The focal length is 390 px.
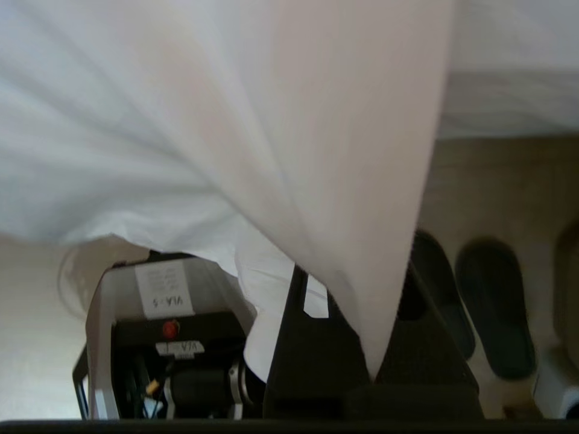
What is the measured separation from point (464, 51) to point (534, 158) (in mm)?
608

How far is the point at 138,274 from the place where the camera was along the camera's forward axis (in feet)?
2.45

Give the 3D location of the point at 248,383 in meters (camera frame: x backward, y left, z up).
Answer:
(-0.710, 0.072, -0.299)

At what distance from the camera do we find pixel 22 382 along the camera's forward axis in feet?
4.03

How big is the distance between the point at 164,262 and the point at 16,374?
888 mm

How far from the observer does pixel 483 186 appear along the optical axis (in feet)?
2.49

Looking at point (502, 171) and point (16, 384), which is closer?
point (502, 171)

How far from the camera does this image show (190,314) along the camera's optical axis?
704 mm

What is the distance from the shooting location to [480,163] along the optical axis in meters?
0.76

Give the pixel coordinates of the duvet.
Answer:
(233, 120)

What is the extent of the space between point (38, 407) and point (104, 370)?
0.67 metres

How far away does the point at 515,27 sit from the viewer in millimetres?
223

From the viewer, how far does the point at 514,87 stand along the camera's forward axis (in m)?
0.25

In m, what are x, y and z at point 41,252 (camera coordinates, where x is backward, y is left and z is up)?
(-1.120, 0.677, -0.099)

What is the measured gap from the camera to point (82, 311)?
1107 millimetres

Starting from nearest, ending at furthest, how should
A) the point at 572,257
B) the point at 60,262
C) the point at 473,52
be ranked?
the point at 473,52 → the point at 572,257 → the point at 60,262

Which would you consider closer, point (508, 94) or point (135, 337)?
point (508, 94)

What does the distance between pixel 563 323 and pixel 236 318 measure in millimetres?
617
